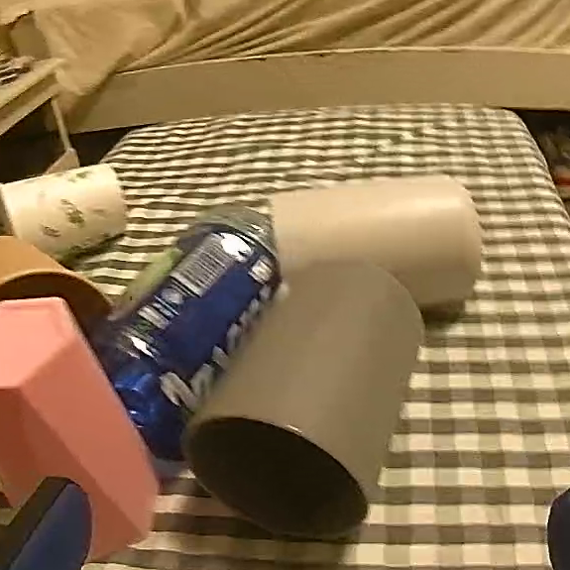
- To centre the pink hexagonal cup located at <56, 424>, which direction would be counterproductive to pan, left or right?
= right
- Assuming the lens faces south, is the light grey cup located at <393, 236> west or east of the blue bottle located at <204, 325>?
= west
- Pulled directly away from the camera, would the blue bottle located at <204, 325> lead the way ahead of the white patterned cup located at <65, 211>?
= no
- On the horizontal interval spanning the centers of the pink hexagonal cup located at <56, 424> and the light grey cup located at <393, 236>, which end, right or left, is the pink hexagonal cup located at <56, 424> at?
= left
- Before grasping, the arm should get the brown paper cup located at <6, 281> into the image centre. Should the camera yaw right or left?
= left
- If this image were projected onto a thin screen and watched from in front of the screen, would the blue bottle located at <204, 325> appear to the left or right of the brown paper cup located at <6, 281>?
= right
